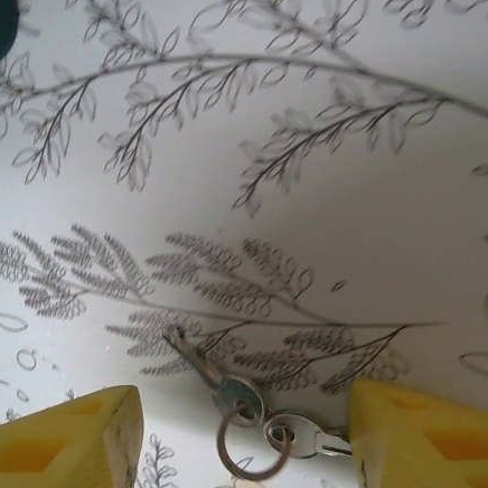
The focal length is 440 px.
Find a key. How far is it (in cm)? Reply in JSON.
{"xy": [234, 391], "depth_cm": 10.1}
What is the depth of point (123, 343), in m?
0.11
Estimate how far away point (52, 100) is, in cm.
10.2
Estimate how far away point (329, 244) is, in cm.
8.9
